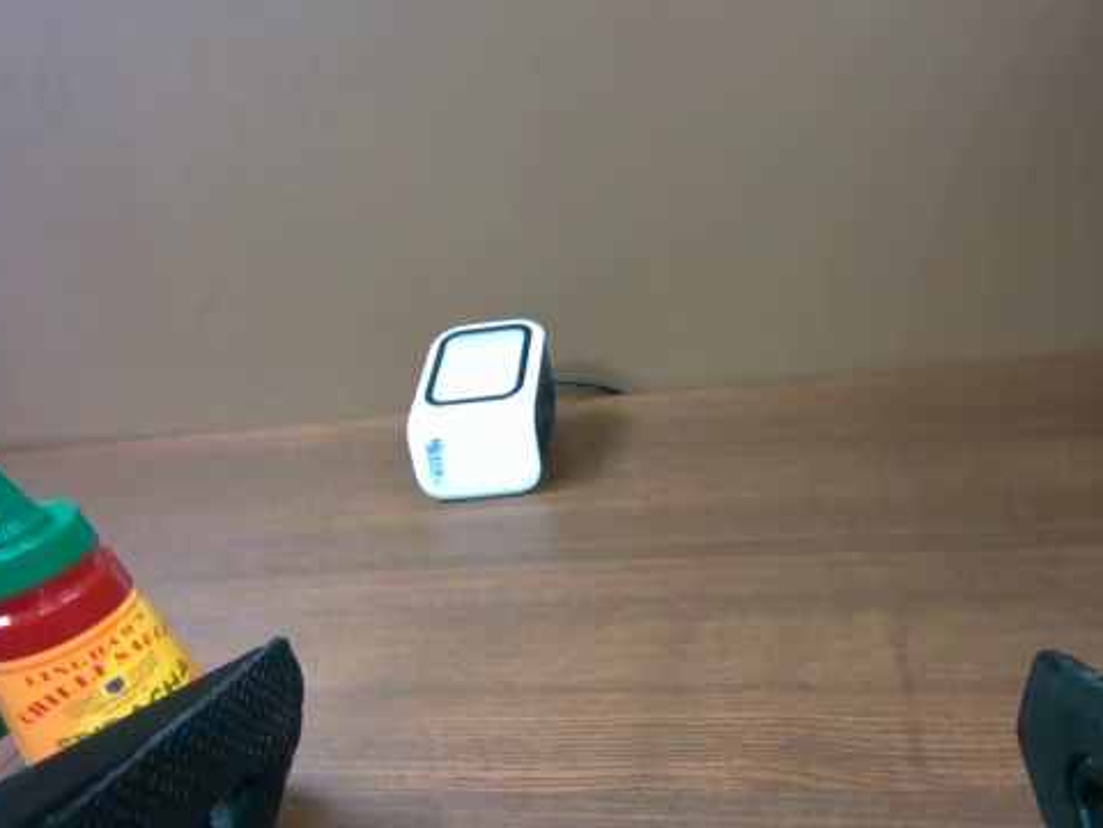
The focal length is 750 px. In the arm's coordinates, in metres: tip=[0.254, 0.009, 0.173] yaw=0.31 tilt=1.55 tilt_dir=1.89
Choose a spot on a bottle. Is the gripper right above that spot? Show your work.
Bottle: pixel (74, 645)
Where the gripper would land: below the picture
Gap right in the picture ≈ -0.197 m
Gap up in the picture ≈ 0.105 m
Picture right, in the arm's axes = (cos(yaw), sin(yaw)) = (cos(0.31), sin(0.31)) = (0.952, 0.305)
Picture up, in the arm's axes = (-sin(yaw), cos(yaw)) = (-0.305, 0.952)
Move = gap right · picture right + gap up · picture up = -0.197 · (0.952, 0.305) + 0.105 · (-0.305, 0.952) = (-0.220, 0.040) m
Target = tip + move = (0.254, 0.009) + (-0.220, 0.040) = (0.034, 0.049) m
Distance to move = √((-0.220)² + 0.040²) = 0.224 m
Lined up (within 0.02 m)? 0.224 ≥ 0.02, so no
